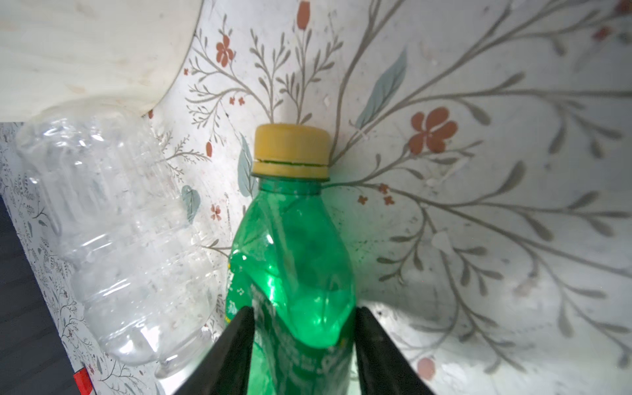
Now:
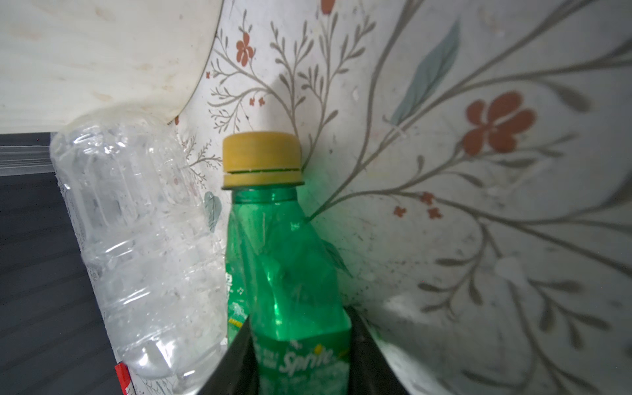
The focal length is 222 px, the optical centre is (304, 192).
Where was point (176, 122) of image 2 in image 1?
[150, 116]
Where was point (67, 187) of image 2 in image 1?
[34, 181]
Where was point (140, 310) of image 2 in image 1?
[124, 299]
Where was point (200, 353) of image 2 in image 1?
[181, 339]
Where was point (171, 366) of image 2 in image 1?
[156, 350]
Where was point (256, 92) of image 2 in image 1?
[236, 92]
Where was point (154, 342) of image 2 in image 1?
[139, 328]
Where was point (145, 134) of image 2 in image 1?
[120, 128]
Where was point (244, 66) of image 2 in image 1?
[224, 67]
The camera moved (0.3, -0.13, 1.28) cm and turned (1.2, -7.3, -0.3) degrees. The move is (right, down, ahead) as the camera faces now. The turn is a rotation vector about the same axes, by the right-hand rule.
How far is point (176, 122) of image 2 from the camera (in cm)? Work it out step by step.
Same point in image 1: (150, 116)
Lens distortion: small
Without the rotation = (150, 116) rotated by (-1.2, 7.3, 0.3) degrees = (190, 126)
Shift in x = 190 - 176 = 14 px
Pixels from centre = 190 - 304 = -114 px
Depth = (focal length * move right - pixels from centre * move ahead) / shift = (222 * 0.3 - (-114) * 1.28) / 14 = (66.6 - (-145.92)) / 14 = 212.52 / 14 = 15.2 cm
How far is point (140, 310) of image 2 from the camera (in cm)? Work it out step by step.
Same point in image 1: (124, 299)
Lens distortion: small, but non-square pixels can throw off triangulation
Estimated depth ~ 10.4 cm
